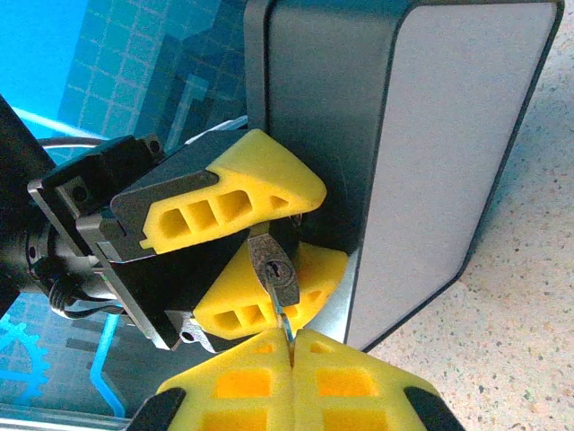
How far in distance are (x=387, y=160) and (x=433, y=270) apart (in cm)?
11.3

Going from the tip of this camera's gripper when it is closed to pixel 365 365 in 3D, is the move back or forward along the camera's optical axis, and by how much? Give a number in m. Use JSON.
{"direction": "back", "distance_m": 0.022}

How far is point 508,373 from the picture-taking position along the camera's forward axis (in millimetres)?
195

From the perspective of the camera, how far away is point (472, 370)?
215 millimetres

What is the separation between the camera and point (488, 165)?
191 mm

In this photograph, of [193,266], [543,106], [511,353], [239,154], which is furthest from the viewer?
[543,106]

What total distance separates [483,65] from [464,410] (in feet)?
0.636

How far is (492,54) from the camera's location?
14.1 centimetres

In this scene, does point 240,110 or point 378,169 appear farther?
point 240,110

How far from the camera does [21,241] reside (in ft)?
0.563

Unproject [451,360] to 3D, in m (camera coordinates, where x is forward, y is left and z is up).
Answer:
(0.230, -0.108, -0.093)

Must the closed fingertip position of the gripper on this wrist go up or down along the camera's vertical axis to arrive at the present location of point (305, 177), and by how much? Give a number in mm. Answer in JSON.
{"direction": "up", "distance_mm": 49}

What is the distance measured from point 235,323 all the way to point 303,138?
79 mm

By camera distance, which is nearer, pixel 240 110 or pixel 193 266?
pixel 193 266

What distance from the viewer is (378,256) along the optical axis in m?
0.149

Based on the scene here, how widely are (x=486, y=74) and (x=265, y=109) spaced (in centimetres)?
9.3

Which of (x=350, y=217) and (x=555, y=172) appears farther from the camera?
(x=555, y=172)

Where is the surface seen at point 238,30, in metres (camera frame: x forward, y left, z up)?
(0.567, 0.082, 0.306)

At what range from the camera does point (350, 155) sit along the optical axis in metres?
0.122

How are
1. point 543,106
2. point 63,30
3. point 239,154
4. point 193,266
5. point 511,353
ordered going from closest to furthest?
point 239,154, point 193,266, point 511,353, point 543,106, point 63,30

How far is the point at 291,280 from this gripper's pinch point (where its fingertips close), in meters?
0.033

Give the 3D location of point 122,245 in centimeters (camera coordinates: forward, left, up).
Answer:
(12.5, 5.9, -0.9)

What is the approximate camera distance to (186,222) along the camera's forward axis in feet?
0.396

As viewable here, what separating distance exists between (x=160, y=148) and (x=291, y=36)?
8.2 centimetres

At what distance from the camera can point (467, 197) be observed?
19.2 cm

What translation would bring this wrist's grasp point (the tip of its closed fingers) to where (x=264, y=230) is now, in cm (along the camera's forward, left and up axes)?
(2.4, 0.9, 3.1)

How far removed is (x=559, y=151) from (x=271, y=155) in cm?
18.9
